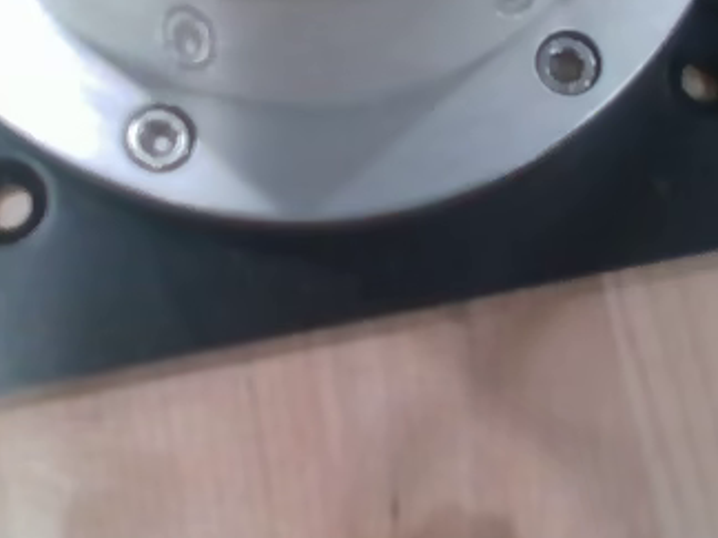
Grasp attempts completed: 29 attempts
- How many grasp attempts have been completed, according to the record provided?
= 29 attempts
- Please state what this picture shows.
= The picture shows a close view of a shiny, round metal part with screws, set on a dark plate that rests on a light wooden surface.
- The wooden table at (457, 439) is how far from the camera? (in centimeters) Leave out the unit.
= 18.6
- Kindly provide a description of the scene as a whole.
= A polished, silver-coloured circular component occupies the top of the view and is mounted on a dark, straight-edged plate with holes in it. Beneath the plate lies a pale wooden surface with visible grain. The image is somewhat blurry, and bright light reflects from the metal at the upper left.
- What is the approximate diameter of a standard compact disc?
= A standard compact disc is approximately 12 centimetres in diameter.
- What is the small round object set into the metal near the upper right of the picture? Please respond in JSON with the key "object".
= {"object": "hex socket screw"}
